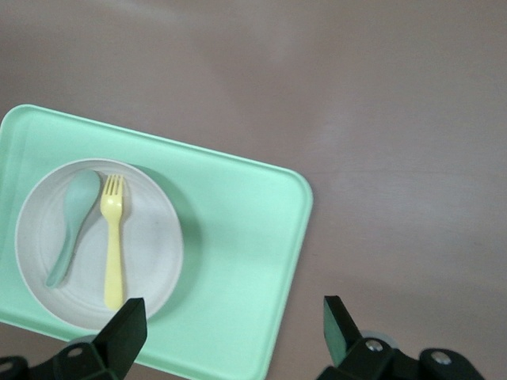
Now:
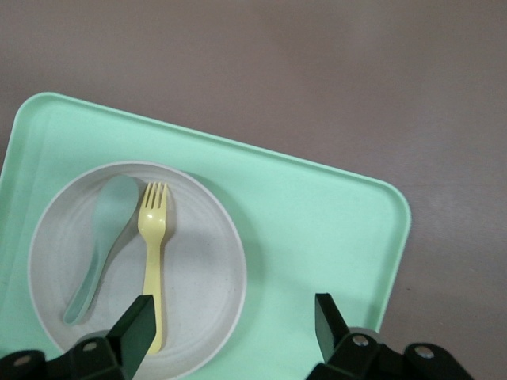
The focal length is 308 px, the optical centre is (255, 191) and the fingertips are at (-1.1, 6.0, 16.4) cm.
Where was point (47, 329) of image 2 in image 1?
[32, 292]
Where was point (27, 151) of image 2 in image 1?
[11, 152]
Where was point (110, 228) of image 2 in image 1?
[79, 211]
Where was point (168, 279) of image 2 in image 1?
[127, 251]
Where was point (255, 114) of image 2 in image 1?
[192, 118]
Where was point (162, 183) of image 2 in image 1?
[118, 175]
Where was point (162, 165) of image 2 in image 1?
[117, 161]
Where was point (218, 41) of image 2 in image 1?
[162, 61]
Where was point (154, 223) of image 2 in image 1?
[113, 207]
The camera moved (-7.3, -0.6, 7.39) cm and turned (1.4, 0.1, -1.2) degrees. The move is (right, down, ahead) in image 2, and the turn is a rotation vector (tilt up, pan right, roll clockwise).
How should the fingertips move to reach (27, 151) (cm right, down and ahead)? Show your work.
Match in image 1: (11, 152)
Lens distortion: small
Without the rotation = (11, 152) rotated by (-1.4, -0.1, 1.2) degrees = (12, 154)
Shift in x = 12 - 27 = -15 px
Pixels from centre = 12 - 255 = -243 px
Depth = (focal length * move right - pixels from centre * move ahead) / shift = (308 * (-7.3) - (-243) * 7.39) / (-15) = (-2248.4 - (-1795.77)) / (-15) = -452.63 / (-15) = 30.2 cm
Right of the camera: about -22.6 cm
Down from the camera: about -3.9 cm
From the fingertips = (right, down, depth) - fingertips = (-22.6, -3.9, 30.2) - (-1.1, 6.0, 16.4) = (-21.5, -9.9, 13.8) cm
Is that point where the fingertips would close? no
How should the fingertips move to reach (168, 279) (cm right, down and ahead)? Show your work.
Match in image 1: (127, 251)
Lens distortion: small
Without the rotation = (127, 251) rotated by (-1.4, -0.1, 1.2) degrees = (124, 256)
Shift in x = 124 - 168 = -44 px
Pixels from centre = 124 - 255 = -131 px
Depth = (focal length * move right - pixels from centre * move ahead) / shift = (308 * (-7.3) - (-131) * 7.39) / (-44) = (-2248.4 - (-968.09)) / (-44) = -1280.31 / (-44) = 29.1 cm
Right of the camera = (x - centre x) * depth / focal length = (168 - 255) * 29.1 / 308 = -8.2 cm
Down from the camera = (y - centre y) * depth / focal length = (279 - 191) * 29.1 / 308 = 8.3 cm
From the fingertips = (right, down, depth) - fingertips = (-8.2, 8.3, 29.1) - (-1.1, 6.0, 16.4) = (-7.1, 2.3, 12.7) cm
Is that point where the fingertips would close? no
